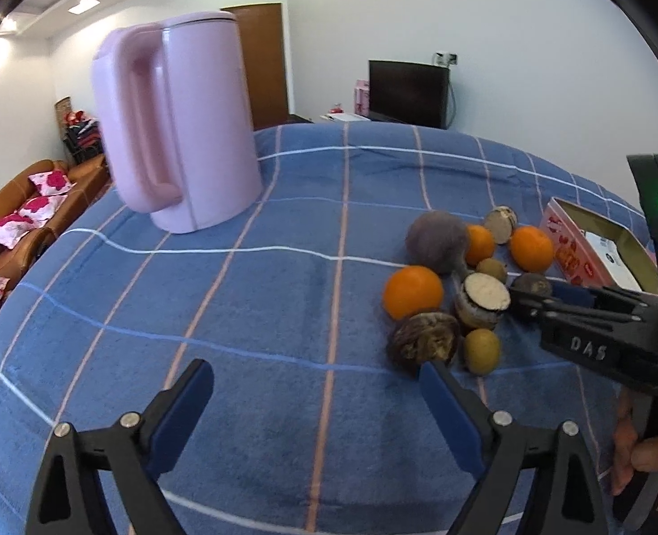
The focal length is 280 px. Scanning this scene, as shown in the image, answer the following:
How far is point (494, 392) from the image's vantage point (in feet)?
0.42

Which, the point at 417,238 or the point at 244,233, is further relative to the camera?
the point at 244,233

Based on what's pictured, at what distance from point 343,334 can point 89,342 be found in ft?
0.62

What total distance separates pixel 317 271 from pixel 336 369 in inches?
3.14

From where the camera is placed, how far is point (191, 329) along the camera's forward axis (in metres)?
0.16

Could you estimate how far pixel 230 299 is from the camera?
178 mm

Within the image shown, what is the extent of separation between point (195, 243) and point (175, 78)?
0.502 ft

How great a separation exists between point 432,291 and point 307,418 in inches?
3.93

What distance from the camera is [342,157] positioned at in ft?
1.04

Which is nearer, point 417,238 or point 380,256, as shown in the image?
point 417,238

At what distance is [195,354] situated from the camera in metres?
0.14

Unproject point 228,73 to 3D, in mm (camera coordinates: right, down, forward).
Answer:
(-88, -180, 192)

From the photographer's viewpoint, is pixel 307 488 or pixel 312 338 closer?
pixel 307 488

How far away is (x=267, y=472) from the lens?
0.320 ft

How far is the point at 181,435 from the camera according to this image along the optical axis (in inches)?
2.65

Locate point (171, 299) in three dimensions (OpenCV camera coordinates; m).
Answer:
(-0.116, 0.022, 0.178)

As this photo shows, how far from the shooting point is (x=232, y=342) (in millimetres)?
152
